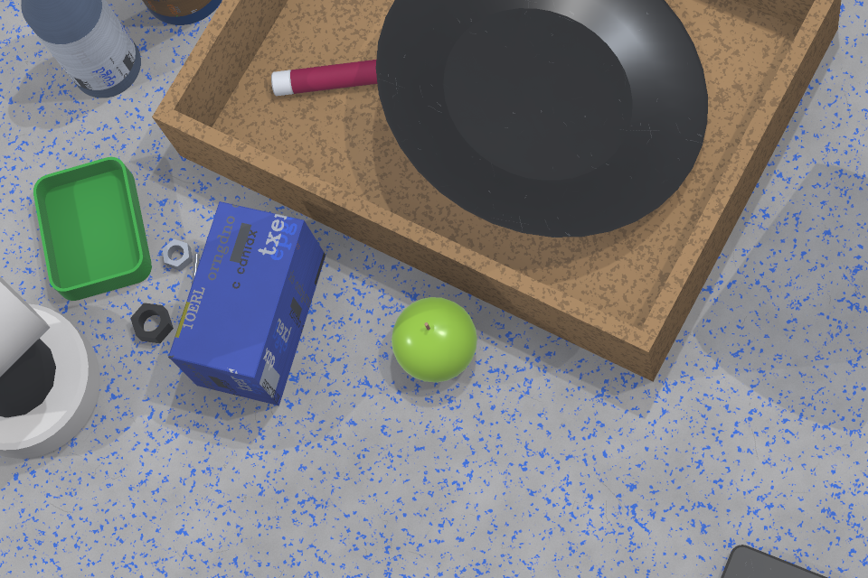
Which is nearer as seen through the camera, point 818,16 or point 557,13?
point 818,16

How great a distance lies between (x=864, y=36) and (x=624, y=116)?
18.6 cm

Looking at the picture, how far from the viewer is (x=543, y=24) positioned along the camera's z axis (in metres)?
1.406

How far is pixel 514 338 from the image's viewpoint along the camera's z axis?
1362 millimetres

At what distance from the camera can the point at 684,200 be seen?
4.502 feet

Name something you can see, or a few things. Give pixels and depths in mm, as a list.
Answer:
- plate [544, 107]: 1379 mm
- box [248, 303]: 1317 mm

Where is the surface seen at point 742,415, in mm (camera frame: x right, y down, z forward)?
(214, 88, 1320)

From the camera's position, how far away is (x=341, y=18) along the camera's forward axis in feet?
4.787

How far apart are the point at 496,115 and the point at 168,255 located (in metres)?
0.266

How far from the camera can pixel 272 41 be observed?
4.796ft

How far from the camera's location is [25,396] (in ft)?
4.388

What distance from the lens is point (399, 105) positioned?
1341 millimetres

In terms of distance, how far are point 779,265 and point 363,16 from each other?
1.220 feet

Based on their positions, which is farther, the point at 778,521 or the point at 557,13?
the point at 557,13

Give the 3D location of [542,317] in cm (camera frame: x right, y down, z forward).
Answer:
(7.6, 2.0, 132.8)

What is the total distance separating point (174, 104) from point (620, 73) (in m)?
0.327

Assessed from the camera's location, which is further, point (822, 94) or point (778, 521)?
point (822, 94)

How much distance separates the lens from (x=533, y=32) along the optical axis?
1.402 m
